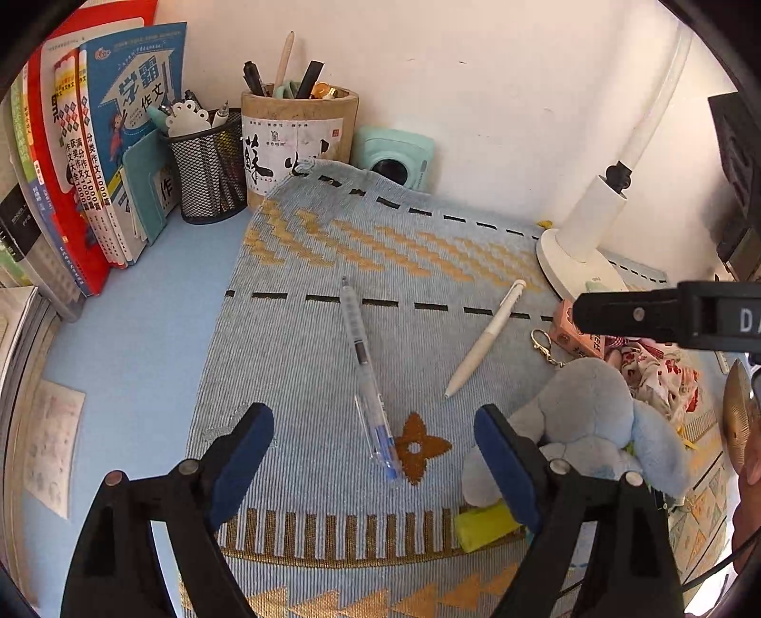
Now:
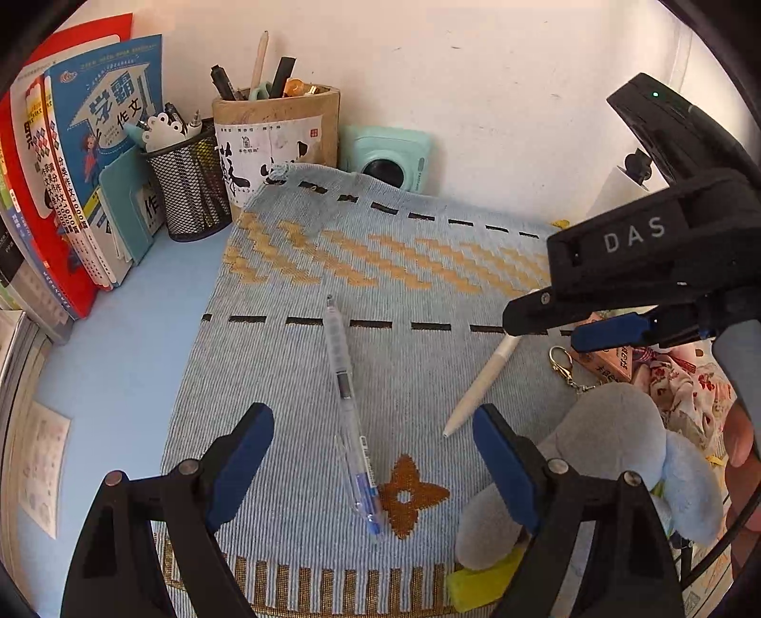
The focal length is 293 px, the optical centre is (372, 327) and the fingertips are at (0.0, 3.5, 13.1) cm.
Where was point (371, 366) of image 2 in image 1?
[381, 338]
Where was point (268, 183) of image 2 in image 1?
[294, 175]
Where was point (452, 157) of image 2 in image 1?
[451, 160]
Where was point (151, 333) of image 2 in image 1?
[172, 308]
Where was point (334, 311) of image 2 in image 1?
[350, 290]
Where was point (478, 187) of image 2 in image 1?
[473, 188]
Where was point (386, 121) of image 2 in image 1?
[396, 125]
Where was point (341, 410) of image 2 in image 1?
[359, 373]
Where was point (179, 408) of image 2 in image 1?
[207, 375]
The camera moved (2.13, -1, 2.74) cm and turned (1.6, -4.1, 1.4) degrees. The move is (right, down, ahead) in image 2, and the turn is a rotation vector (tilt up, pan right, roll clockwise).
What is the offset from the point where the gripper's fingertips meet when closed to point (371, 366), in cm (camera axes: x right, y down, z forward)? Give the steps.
Match in image 1: (381, 338)
Lens distortion: small
With the camera's turn undone = (381, 338) rotated by (-1.6, 4.1, -1.4) degrees = (402, 346)
Parallax in x = 402 - 371 = 31 px
Pixels from centre = 402 - 372 = 30 px
Depth = (focal length × move right - pixels from centre × move ahead) / parallax = (293 × 2.13 - 30 × 2.74) / 31 = (624.09 - 82.2) / 31 = 541.89 / 31 = 17.5 cm
Right of the camera = (x - centre x) × depth / focal length = (371 - 372) × 17.5 / 293 = -0.1 cm
Down from the camera = (y - centre y) × depth / focal length = (366 - 327) × 17.5 / 293 = 2.3 cm
Offset = (right, down, depth) - fingertips = (-0.1, 2.3, 17.5) - (0.0, 3.5, 13.1) = (-0.1, -1.2, 4.4) cm
Is that point where the fingertips would close? no
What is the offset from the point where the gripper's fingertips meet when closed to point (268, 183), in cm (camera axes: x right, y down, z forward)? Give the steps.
Match in image 1: (294, 175)
Lens distortion: noticeable, but triangulation still works here
With the camera's turn undone = (294, 175) rotated by (-1.6, 4.1, -1.4) degrees = (314, 189)
Parallax in x = 314 - 268 = 46 px
Pixels from centre = 314 - 372 = -58 px
Depth = (focal length × move right - pixels from centre × move ahead) / parallax = (293 × 2.13 - (-58) × 2.74) / 46 = (624.09 - (-158.92)) / 46 = 783.01 / 46 = 17.0 cm
Right of the camera ≈ -7.0 cm
Down from the camera ≈ -9.6 cm
Offset = (right, down, depth) - fingertips = (-7.0, -9.6, 17.0) - (0.0, 3.5, 13.1) = (-7.0, -13.1, 3.9) cm
Is that point where the fingertips would close? no
